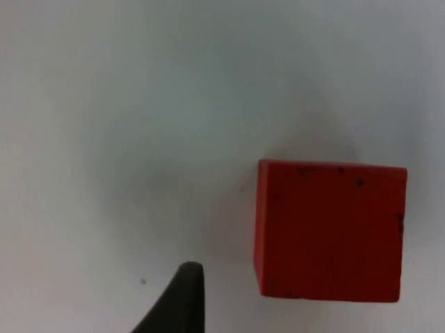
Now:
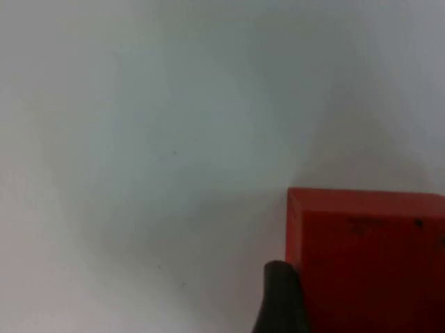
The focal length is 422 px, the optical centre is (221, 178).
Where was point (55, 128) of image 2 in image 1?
[72, 86]
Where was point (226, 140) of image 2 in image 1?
[201, 109]
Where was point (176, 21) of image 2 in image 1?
[173, 17]
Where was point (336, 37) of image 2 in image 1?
[288, 44]
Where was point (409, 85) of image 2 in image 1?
[335, 84]
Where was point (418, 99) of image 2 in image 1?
[339, 95]
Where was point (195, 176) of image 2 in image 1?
[175, 134]
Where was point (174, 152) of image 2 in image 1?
[162, 115]
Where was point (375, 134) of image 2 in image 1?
[308, 117]
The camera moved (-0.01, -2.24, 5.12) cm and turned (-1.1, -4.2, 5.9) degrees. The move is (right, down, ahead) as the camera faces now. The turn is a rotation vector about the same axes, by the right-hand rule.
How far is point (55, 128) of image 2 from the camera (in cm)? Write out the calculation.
In image 1: (72, 86)
Lens distortion: small
With the camera's turn undone = (72, 86) rotated by (1.1, 4.2, -5.9) degrees = (97, 94)
Disparity in x = 97 - 55 = 42 px
Pixels from centre = 97 - 221 = -124 px
Depth = (focal length * move right - pixels from centre * move ahead) / disparity = (422 * (-0.01) - (-124) * 5.12) / 42 = (-4.22 - (-634.88)) / 42 = 630.66 / 42 = 15.0 cm
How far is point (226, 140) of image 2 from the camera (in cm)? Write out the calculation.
In image 1: (201, 109)
Lens distortion: small
With the camera's turn undone = (201, 109) rotated by (1.1, 4.2, -5.9) degrees = (224, 102)
Disparity in y = 102 - 140 = -38 px
Pixels from centre = 102 - 178 = -76 px
Depth = (focal length * move down - pixels from centre * move ahead) / disparity = (422 * (-2.24) - (-76) * 5.12) / (-38) = (-945.28 - (-389.12)) / (-38) = -556.16 / (-38) = 14.6 cm
